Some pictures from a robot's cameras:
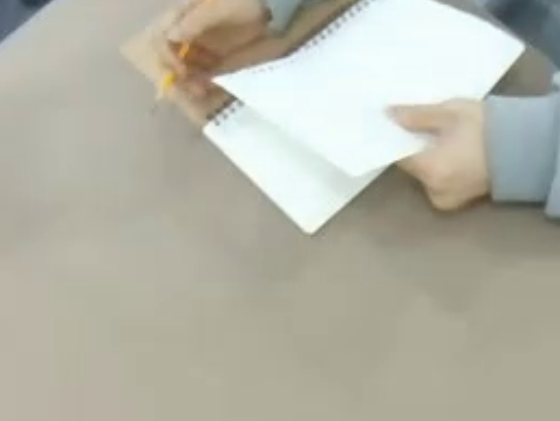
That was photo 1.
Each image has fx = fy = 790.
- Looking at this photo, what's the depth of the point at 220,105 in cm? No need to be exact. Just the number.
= 67
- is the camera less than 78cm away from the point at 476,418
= yes
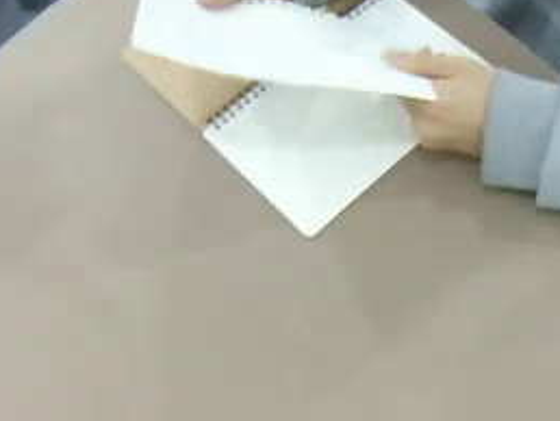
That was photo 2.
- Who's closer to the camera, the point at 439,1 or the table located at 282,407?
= table located at 282,407
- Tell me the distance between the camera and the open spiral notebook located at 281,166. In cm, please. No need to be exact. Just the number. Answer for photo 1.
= 63
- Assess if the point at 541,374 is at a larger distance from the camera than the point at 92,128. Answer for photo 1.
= no
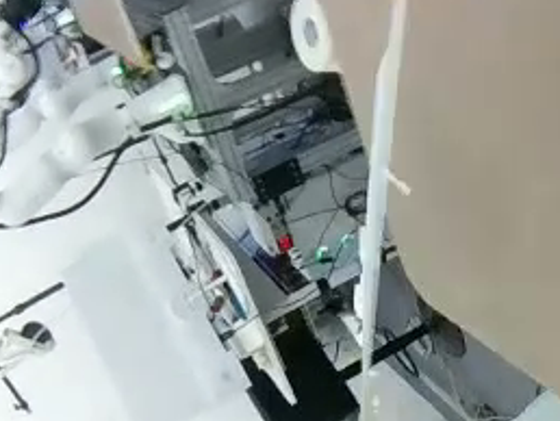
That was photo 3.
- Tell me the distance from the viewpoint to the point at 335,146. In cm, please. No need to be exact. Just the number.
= 251
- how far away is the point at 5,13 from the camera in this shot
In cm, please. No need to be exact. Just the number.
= 224
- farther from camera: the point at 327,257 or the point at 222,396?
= point at 327,257
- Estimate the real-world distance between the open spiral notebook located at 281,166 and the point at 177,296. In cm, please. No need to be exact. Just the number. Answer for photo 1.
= 13
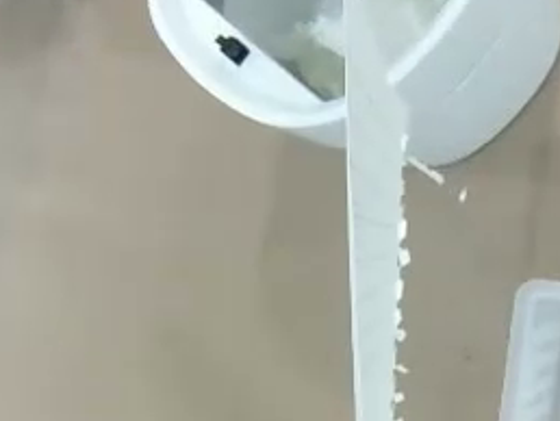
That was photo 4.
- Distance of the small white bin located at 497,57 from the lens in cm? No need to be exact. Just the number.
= 30
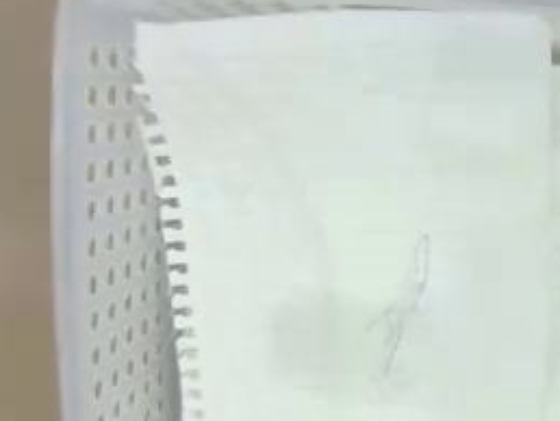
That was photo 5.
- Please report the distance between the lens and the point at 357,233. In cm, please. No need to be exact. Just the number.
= 29
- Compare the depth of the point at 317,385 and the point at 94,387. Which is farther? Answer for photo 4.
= point at 94,387
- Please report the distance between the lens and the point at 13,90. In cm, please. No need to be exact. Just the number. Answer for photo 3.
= 218
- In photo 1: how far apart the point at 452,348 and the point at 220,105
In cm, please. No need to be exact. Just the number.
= 29
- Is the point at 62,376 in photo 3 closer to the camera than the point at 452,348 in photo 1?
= no
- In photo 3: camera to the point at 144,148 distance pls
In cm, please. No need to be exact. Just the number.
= 286
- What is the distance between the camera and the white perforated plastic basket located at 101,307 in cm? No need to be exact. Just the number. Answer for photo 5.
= 26
